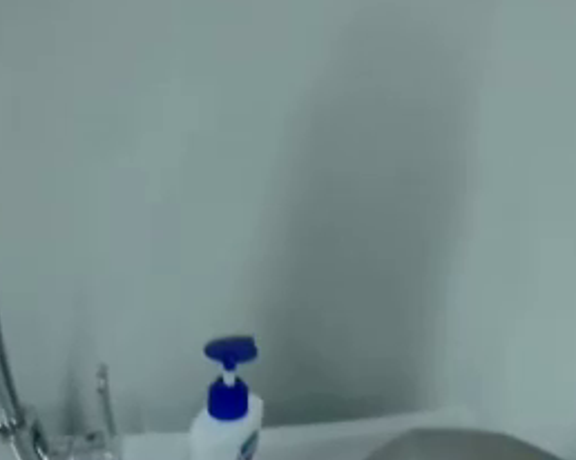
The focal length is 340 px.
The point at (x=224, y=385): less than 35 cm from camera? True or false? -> true
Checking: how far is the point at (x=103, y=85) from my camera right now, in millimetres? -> Close to 373 mm.
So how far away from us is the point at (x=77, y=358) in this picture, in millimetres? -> Somewhere near 389 mm.
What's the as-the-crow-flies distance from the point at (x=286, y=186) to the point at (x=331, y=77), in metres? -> Around 0.143 m.
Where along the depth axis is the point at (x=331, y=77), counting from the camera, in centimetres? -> I'd estimate 41.8 cm.
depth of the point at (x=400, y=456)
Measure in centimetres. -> Somewhere near 24.9 cm.
